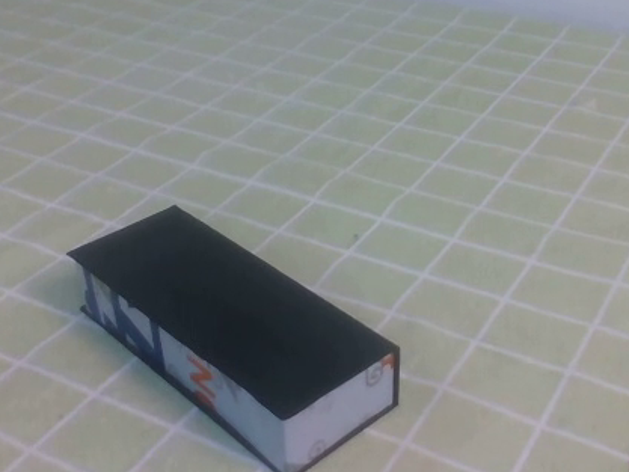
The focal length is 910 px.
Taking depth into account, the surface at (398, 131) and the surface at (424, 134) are 0.020 m apart.
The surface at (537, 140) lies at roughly 0.657 m from the camera.
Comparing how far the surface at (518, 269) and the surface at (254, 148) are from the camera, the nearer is the surface at (518, 269).
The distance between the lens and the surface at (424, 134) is 0.674 m.
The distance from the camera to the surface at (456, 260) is 0.543 m.
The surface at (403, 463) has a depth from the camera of 0.414 m.
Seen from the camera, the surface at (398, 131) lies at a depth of 0.680 m.
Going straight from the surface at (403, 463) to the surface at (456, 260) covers 0.163 m.
